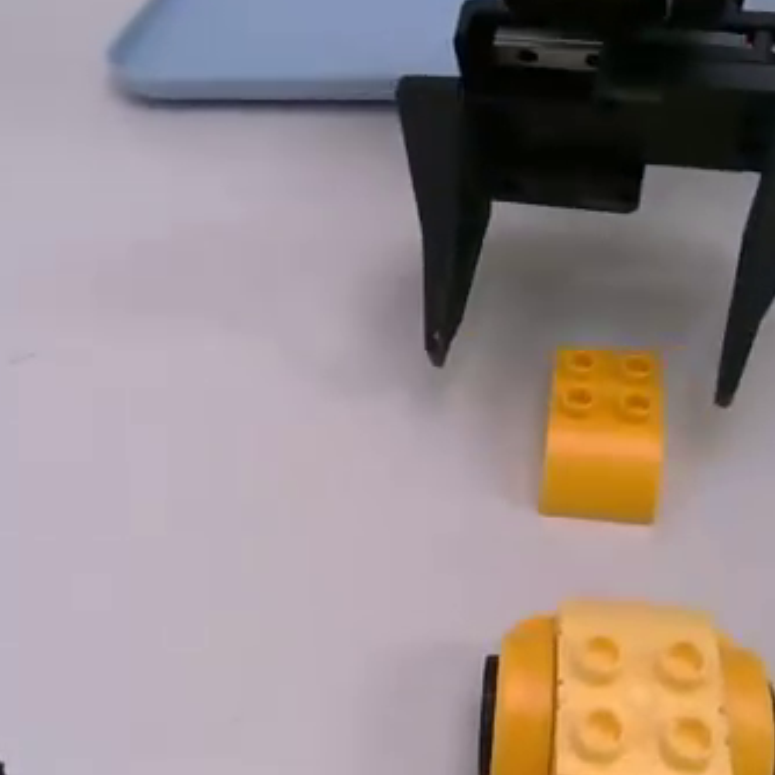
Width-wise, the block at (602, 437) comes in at 1.2 in.
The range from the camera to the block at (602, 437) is 9.6 in.
